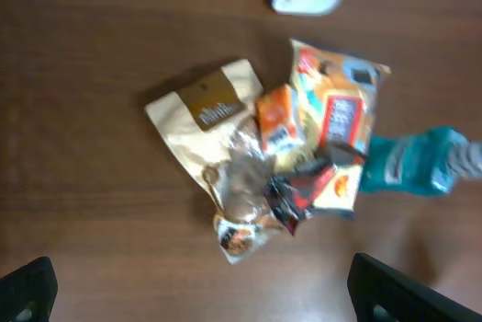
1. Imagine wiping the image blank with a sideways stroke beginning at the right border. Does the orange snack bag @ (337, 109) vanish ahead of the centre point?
Yes.
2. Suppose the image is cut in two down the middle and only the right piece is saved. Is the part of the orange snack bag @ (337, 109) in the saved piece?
Yes.
